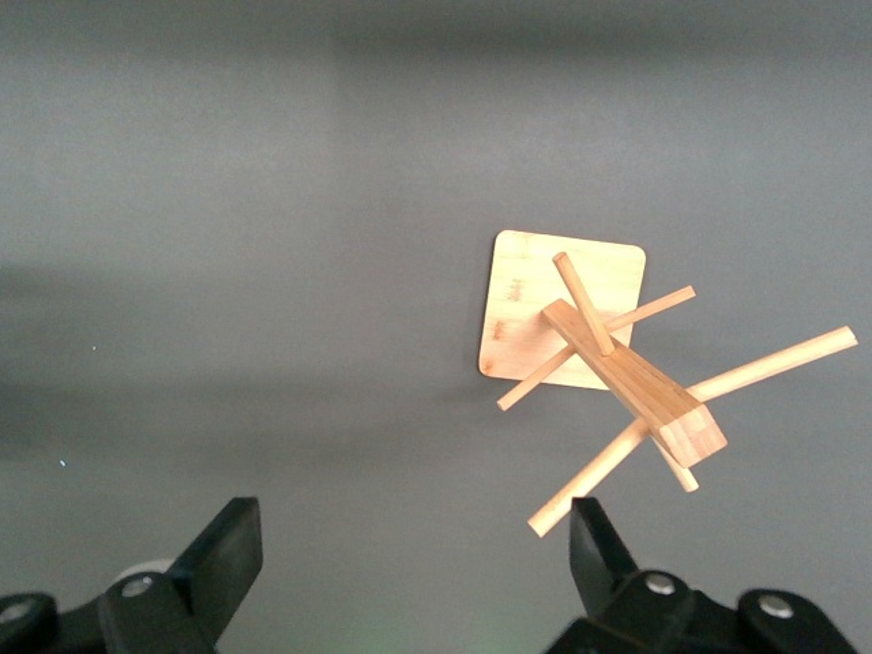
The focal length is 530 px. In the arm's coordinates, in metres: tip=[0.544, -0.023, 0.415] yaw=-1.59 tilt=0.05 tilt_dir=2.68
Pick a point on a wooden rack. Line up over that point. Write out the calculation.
Wooden rack: pixel (613, 369)
Where the gripper would land: (433, 321)
Gap right in the picture: about 0.121 m
Gap up in the picture: about 0.004 m
Picture right, in the arm's axes = (cos(yaw), sin(yaw)) = (cos(-1.59), sin(-1.59)) = (-0.019, -1.000)
Picture up, in the arm's axes = (-sin(yaw), cos(yaw)) = (1.000, -0.019)
Move = gap right * picture right + gap up * picture up = 0.121 * (-0.019, -1.000) + 0.004 * (1.000, -0.019) = (0.002, -0.121) m
New position = tip + move = (0.544, -0.023) + (0.002, -0.121) = (0.546, -0.144) m
Distance to move = sqrt(0.002^2 + (-0.121)^2) = 0.121 m
Already lined up (within 0.02 m)? 0.121 >= 0.02, so no
